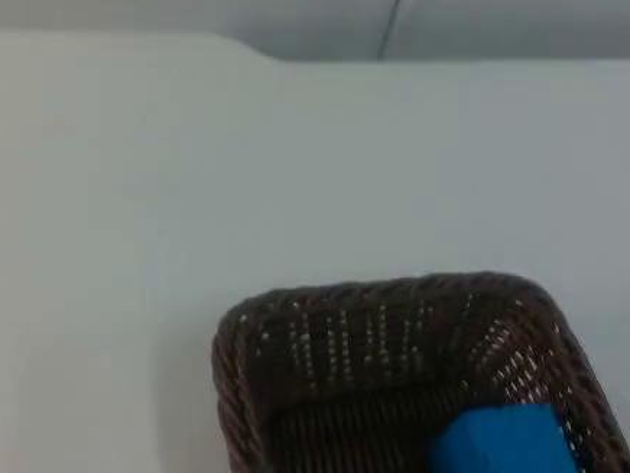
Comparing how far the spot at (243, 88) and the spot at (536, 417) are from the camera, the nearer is the spot at (536, 417).
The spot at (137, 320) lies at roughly 492 millimetres from the camera.
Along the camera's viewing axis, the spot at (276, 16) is 647 millimetres out.
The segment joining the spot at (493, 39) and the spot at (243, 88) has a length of 225 millimetres.
